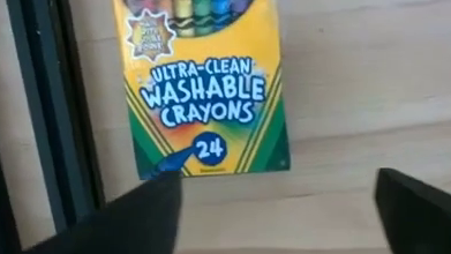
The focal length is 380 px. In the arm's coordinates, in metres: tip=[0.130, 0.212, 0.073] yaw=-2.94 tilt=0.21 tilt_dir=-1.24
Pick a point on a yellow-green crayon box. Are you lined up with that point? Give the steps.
Yellow-green crayon box: pixel (198, 55)
Spot straight below the gripper: (269, 147)
Error right in the picture ≈ -0.031 m
Error up in the picture ≈ 0.040 m
Picture right, in the arm's axes = (cos(yaw), sin(yaw)) = (cos(-2.94), sin(-2.94)) = (-0.980, -0.200)
Picture up, in the arm's axes = (-sin(yaw), cos(yaw)) = (0.200, -0.980)
Move = error right * picture right + error up * picture up = -0.031 * (-0.980, -0.200) + 0.040 * (0.200, -0.980) = (0.038, -0.033) m
Goal = tip + move = (0.130, 0.212) + (0.038, -0.033) = (0.168, 0.179) m
Length of the move = sqrt(0.038^2 + (-0.033)^2) = 0.050 m
Lined up (within 0.02 m)? 0.050 >= 0.02, so no
